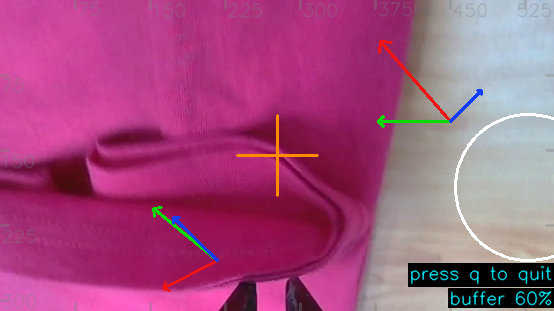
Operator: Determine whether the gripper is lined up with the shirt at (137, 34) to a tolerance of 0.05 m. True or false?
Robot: false
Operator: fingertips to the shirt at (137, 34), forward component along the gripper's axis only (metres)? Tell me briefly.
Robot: About 0.040 m, forward only.
